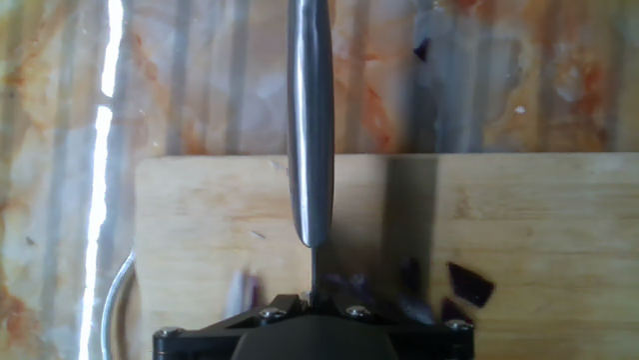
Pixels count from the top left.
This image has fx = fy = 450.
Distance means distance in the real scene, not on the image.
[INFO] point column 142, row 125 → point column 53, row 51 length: 8 centimetres
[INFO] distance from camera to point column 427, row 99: 29 centimetres
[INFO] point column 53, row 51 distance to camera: 31 centimetres
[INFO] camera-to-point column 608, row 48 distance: 28 centimetres
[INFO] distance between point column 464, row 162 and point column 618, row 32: 13 centimetres
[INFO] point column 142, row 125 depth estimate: 31 centimetres
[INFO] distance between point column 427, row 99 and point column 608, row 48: 11 centimetres
